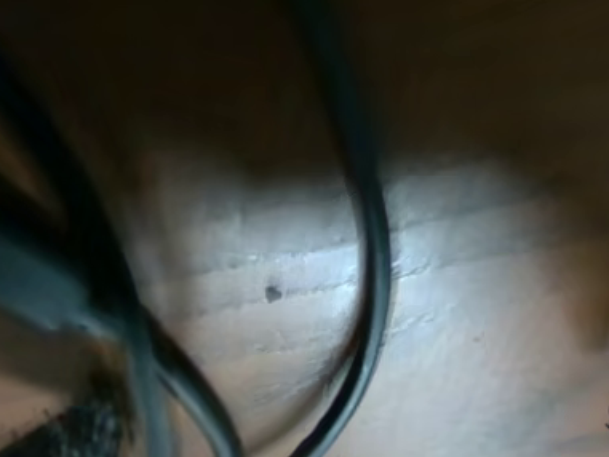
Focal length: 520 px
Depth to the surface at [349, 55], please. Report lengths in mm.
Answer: approx. 66 mm
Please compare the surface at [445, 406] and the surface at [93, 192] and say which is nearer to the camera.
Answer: the surface at [93, 192]
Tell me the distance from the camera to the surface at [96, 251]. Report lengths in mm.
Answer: approx. 82 mm
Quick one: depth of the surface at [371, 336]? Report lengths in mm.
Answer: approx. 92 mm
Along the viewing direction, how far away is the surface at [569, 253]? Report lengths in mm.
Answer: approx. 83 mm
